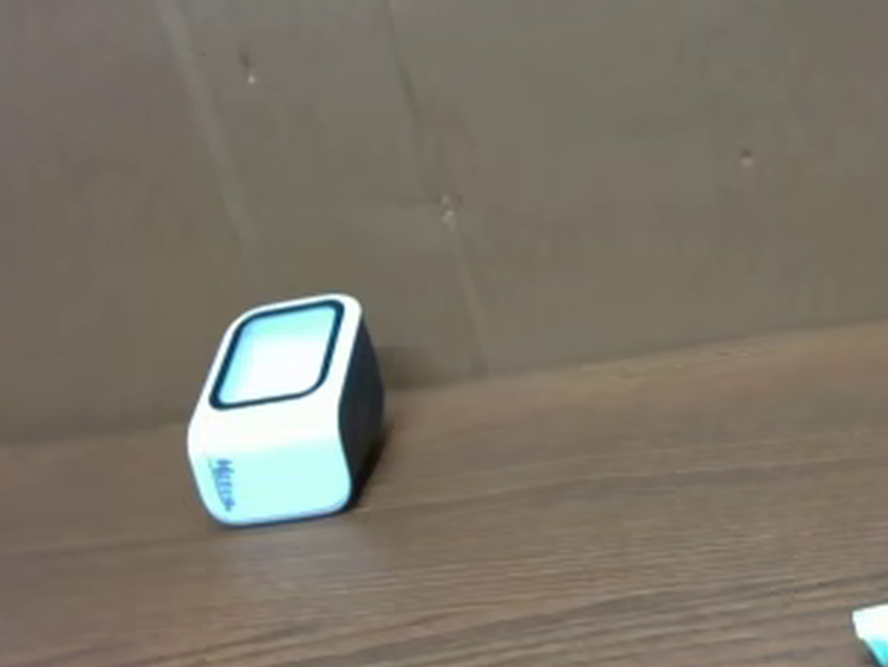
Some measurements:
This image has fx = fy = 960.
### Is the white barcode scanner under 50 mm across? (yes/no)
no

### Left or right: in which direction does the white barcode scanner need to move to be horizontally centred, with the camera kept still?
right

